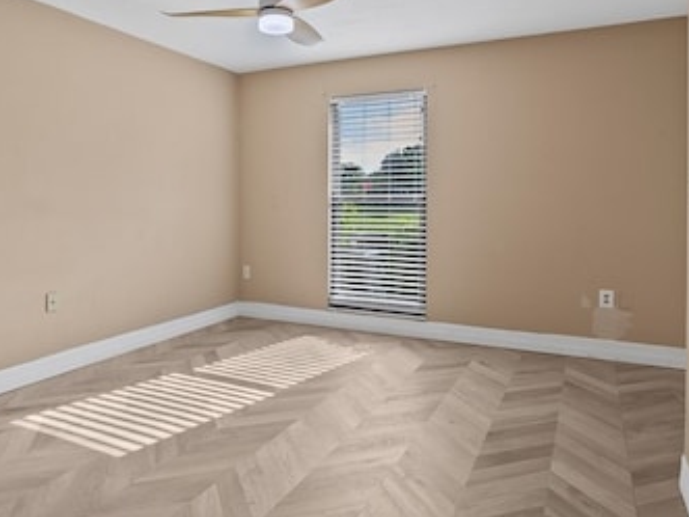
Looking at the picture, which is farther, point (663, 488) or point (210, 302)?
point (210, 302)

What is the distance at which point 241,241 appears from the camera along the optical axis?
5.61 meters

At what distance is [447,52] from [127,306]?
320cm

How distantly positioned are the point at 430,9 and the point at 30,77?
8.53ft

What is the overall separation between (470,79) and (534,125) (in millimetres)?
623

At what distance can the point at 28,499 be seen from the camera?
7.54ft

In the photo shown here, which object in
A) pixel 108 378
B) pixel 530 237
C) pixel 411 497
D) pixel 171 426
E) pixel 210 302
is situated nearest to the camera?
pixel 411 497

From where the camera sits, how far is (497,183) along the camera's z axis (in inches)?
179

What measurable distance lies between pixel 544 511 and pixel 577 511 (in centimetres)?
12

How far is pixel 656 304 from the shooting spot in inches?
163

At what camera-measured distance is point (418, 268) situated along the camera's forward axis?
4917 millimetres

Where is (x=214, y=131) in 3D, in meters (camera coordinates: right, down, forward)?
(-1.20, -1.17, 5.16)

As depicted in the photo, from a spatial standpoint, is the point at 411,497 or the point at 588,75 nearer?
the point at 411,497

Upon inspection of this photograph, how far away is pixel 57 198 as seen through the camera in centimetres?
374

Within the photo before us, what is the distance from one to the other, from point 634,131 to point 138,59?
3.67 metres

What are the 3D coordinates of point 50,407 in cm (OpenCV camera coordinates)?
(-163, 81, 323)

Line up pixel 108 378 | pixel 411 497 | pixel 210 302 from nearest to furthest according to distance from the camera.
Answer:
pixel 411 497 → pixel 108 378 → pixel 210 302

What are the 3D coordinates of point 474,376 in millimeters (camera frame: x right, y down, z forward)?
(822, 739, 3850)

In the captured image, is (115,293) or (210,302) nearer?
(115,293)

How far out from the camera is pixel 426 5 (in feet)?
11.8

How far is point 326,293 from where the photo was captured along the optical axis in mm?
5313

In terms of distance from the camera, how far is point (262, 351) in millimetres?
4406

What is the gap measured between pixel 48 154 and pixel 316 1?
6.95 feet
